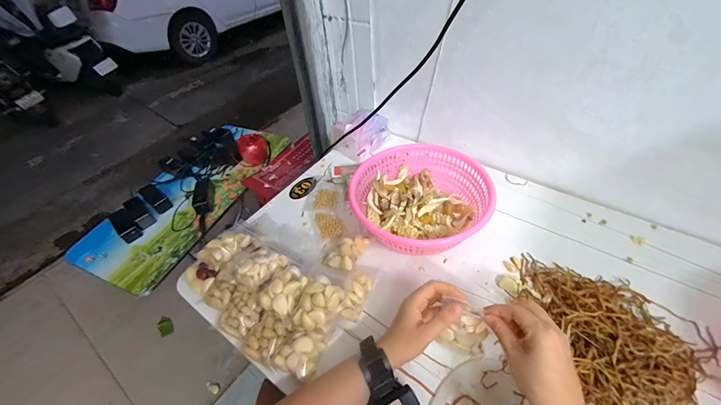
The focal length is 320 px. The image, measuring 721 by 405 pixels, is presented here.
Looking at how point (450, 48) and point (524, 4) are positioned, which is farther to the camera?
point (450, 48)

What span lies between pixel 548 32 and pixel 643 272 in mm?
419

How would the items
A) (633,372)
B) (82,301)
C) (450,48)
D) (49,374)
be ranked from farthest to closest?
(82,301) → (49,374) → (450,48) → (633,372)

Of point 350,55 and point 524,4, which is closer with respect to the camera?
point 524,4

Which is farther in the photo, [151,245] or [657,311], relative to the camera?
[151,245]

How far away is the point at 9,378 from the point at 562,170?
1.994 meters

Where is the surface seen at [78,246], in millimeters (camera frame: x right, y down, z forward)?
(-912, 141, 1044)

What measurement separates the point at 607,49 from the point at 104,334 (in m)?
1.830

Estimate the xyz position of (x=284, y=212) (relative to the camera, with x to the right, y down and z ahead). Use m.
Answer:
(-0.161, 0.021, 0.682)

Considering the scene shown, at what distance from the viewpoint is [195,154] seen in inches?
50.33

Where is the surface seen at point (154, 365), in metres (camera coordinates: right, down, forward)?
(-0.837, 0.661, 1.311)

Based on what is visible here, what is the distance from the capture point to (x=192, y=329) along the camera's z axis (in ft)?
4.452

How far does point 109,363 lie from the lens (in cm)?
128.3

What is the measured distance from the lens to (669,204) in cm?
56.3

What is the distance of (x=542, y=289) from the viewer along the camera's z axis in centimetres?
51.2

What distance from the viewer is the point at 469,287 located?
1.762ft

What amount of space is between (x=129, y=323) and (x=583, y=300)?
5.281ft

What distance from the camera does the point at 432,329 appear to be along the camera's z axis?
40.3 cm

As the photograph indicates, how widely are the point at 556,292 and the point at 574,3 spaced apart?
43.7 centimetres

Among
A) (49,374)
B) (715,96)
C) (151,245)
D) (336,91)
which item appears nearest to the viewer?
(715,96)

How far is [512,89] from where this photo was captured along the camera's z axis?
2.000 feet

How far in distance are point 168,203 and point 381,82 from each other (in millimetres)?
858

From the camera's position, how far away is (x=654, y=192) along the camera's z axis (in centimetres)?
56.6
